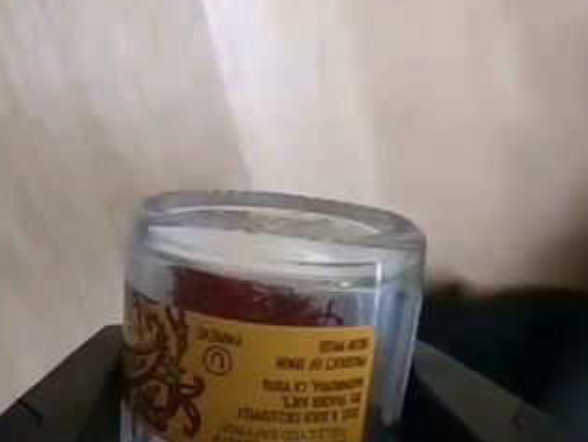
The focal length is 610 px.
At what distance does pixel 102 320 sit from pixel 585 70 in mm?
201

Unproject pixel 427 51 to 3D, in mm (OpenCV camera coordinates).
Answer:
(45, -58, 224)

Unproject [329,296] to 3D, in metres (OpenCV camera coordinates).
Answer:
(0.004, 0.009, 0.070)

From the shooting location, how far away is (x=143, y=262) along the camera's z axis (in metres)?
0.07

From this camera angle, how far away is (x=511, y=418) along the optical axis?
0.245ft

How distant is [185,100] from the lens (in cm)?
19.3

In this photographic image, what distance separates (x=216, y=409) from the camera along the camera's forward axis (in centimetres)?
7.1

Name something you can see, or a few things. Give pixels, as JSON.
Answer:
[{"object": "small glass jar", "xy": [271, 347]}]

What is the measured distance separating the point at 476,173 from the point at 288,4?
0.09 m

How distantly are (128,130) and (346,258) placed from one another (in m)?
0.13

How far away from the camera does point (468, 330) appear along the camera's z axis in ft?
0.73

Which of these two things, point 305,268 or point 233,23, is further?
point 233,23

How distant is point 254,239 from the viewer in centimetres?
7.2

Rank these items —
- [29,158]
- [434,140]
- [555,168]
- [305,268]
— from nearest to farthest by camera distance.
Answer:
[305,268] < [29,158] < [434,140] < [555,168]

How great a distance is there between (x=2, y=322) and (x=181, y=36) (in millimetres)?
106

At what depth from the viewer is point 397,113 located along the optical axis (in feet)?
0.73

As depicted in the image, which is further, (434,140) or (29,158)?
(434,140)

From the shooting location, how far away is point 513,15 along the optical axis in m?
0.23
